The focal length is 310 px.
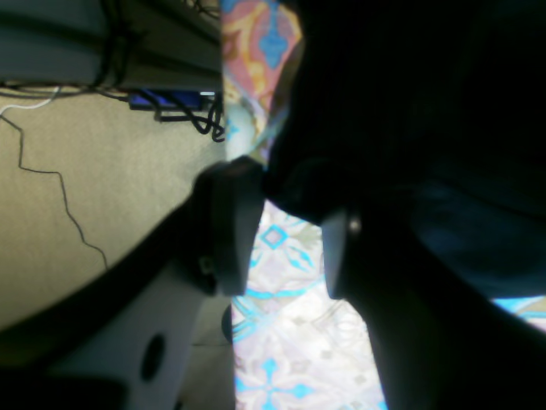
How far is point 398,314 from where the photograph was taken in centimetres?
7.0

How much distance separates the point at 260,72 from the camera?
15.2cm

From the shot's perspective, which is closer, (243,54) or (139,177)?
(243,54)

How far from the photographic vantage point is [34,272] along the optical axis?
3.657 feet

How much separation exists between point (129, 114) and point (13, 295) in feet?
2.76

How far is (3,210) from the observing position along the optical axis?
1.06 metres

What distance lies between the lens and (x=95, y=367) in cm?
5.1

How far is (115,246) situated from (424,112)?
109.9cm

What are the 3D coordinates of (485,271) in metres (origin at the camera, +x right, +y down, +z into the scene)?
(0.110, 0.035, 0.158)

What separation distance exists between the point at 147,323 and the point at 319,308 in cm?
15.1

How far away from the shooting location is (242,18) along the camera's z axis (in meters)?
0.14

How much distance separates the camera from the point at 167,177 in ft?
3.13

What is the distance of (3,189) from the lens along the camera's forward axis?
103.1 cm

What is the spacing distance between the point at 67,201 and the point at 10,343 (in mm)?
1151

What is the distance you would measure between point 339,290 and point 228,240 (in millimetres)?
38

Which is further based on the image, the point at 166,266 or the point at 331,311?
the point at 331,311

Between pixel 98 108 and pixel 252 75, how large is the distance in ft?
3.05

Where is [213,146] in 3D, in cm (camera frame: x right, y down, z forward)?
(-17.2, -17.0, 91.2)

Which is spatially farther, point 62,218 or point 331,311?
point 62,218

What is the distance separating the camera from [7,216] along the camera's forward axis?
106.1cm

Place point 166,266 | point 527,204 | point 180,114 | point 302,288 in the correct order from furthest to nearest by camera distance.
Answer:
1. point 180,114
2. point 302,288
3. point 527,204
4. point 166,266

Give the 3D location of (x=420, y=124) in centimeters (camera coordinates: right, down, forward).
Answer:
(6.9, -3.7, 14.3)

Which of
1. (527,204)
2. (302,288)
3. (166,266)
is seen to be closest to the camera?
(166,266)
